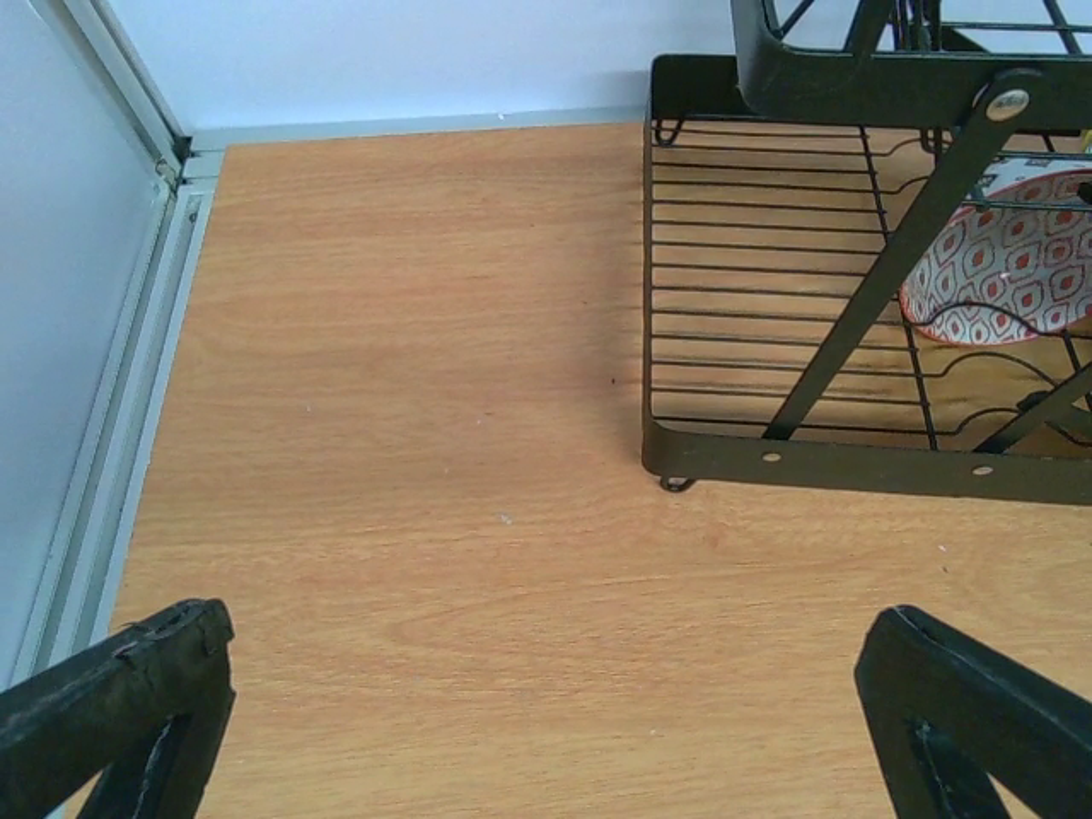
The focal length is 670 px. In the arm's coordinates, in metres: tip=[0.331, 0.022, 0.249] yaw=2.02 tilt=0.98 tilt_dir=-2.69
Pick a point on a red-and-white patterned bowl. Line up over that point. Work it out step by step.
Red-and-white patterned bowl: at (1017, 260)
Going straight down, the gripper lands at: (545, 747)
Gap right in the image ≈ 0.258 m
Gap up in the image ≈ 0.241 m
Image right, in the arm's axes = (cos(yaw), sin(yaw)) = (cos(2.02), sin(2.02)) = (-0.434, 0.901)
Image up, in the arm's axes = (-sin(yaw), cos(yaw)) = (-0.901, -0.434)
Move = gap right × image right + gap up × image up = 0.258 × (-0.434, 0.901) + 0.241 × (-0.901, -0.434) = (-0.329, 0.128) m
Target = tip + move = (0.331, 0.022) + (-0.329, 0.128) = (0.002, 0.150) m
Length of the move = √((-0.329)² + 0.128²) = 0.353 m
Lined up before the move (within 0.02 m)? 0.353 ≥ 0.02, so no
